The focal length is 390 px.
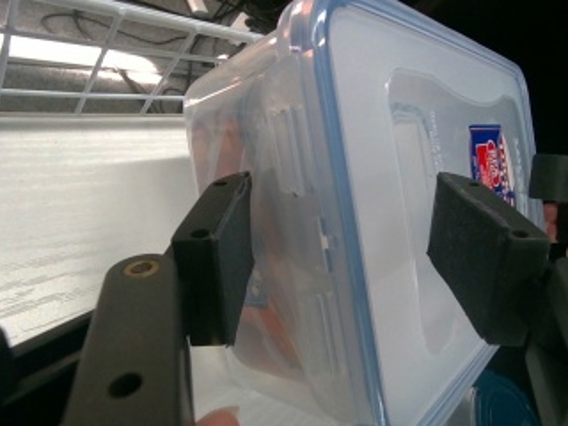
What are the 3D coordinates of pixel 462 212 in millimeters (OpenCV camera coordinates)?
(43, 0, 90)

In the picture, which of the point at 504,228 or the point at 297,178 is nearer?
the point at 504,228

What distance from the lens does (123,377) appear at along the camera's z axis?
52mm

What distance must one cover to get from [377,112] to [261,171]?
0.039 m

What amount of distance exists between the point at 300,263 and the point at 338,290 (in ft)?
0.047

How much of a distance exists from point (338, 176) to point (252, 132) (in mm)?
35

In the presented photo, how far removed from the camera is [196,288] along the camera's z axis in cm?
8.1

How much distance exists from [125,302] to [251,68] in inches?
2.94

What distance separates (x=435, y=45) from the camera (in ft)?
0.498

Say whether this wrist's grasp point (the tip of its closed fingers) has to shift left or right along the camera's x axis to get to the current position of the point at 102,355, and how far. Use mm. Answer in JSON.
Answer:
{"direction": "left", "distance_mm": 45}

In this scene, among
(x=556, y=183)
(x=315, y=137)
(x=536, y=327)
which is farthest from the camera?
(x=556, y=183)

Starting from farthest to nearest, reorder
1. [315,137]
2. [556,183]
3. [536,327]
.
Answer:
[556,183], [315,137], [536,327]

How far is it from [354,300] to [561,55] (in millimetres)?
1229

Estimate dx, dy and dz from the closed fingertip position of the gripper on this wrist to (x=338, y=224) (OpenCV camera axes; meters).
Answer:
(-0.007, -0.004, -0.019)

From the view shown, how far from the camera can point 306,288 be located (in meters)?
0.106

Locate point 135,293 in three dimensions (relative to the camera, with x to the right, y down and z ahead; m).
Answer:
(-0.025, 0.014, 0.068)

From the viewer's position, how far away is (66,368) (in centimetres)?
6.6

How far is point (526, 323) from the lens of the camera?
75 millimetres

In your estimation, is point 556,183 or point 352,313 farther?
point 556,183

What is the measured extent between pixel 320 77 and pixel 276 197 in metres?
0.035

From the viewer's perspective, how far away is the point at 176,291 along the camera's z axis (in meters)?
0.069

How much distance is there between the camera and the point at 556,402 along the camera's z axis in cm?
6.0

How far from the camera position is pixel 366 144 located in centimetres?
10.8

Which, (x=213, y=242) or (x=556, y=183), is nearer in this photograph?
(x=213, y=242)

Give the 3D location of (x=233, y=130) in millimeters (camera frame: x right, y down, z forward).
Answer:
(-16, -27, 127)

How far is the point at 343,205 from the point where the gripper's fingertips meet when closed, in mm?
22

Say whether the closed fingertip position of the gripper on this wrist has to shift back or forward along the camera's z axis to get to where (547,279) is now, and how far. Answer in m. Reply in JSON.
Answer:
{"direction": "back", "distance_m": 0.039}
